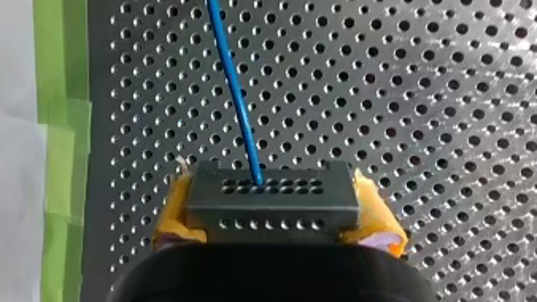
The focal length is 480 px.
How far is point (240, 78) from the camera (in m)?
0.39
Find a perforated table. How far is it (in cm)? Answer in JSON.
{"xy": [418, 64], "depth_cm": 35.8}
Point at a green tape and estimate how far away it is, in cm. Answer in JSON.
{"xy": [62, 40], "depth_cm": 40.8}
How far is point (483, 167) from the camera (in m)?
0.36
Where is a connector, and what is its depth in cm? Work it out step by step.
Pixel: (269, 196)
Edge pixels: (186, 201), (358, 201)
Span in pixels = 358 − 186 = 172 px
True span ≈ 4.1 cm
Distance = focal length × true span / span in pixels = 480 × 4.1 / 172 = 11.4 cm
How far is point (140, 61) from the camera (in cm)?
39.8
